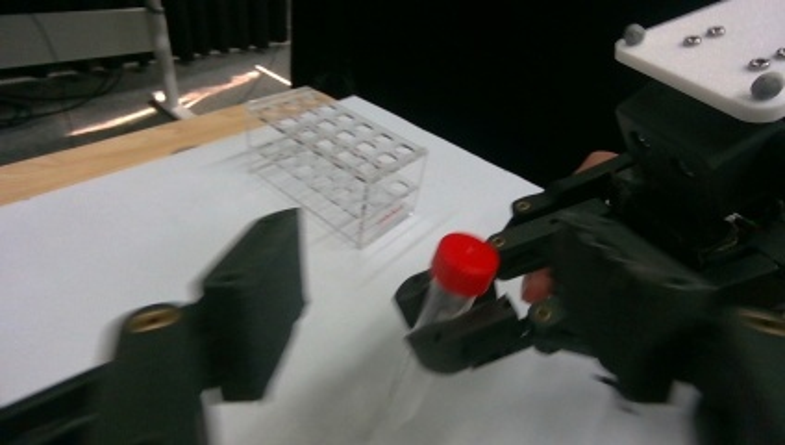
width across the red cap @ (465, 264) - 2cm.
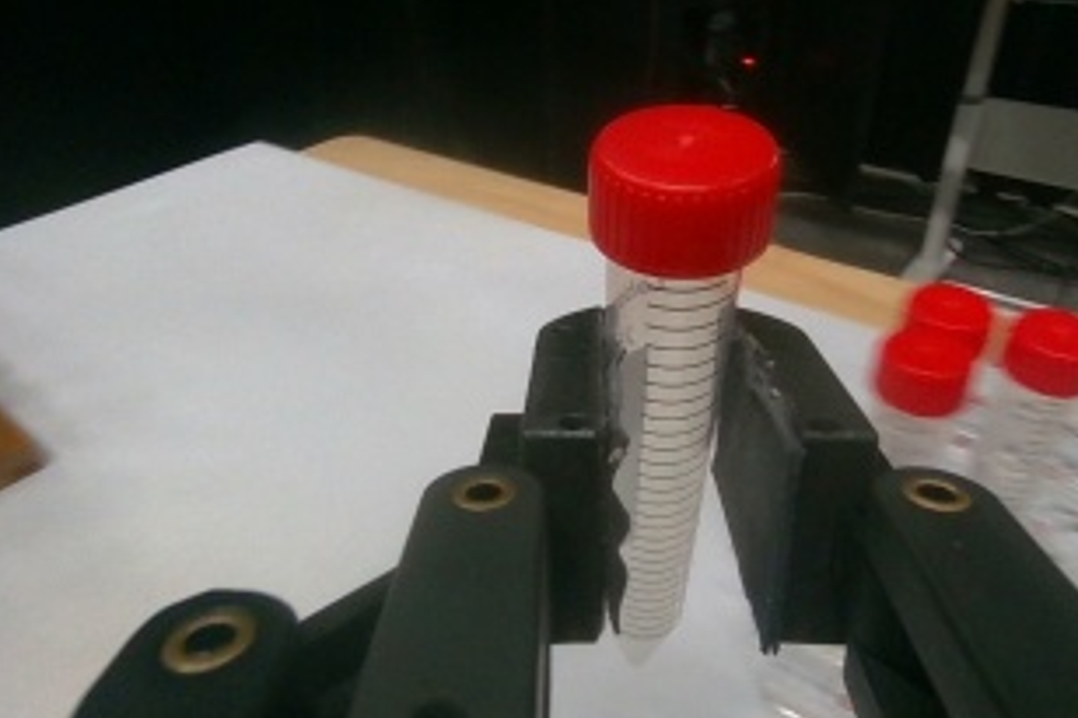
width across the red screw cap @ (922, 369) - 2cm.
